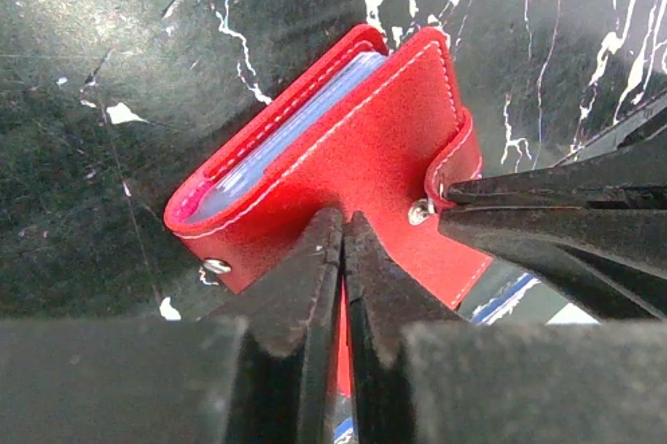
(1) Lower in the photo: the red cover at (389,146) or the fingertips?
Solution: the fingertips
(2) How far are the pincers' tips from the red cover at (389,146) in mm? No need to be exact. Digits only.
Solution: 22
